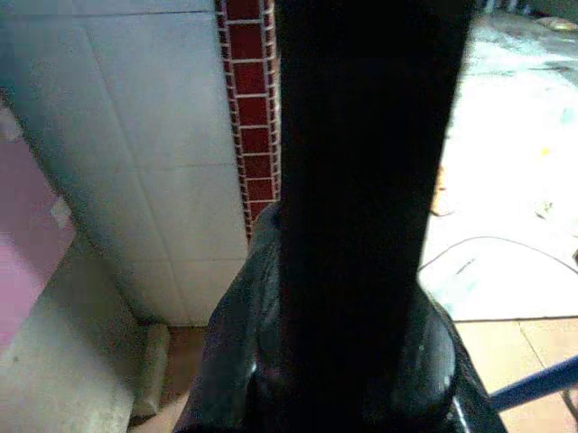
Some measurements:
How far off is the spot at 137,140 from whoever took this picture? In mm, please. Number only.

592

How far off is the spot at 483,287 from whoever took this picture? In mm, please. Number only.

1017

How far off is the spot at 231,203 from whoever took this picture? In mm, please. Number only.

677

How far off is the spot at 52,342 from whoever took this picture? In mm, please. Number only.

528

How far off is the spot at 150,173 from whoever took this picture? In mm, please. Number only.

638

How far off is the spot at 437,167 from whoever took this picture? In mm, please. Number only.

51

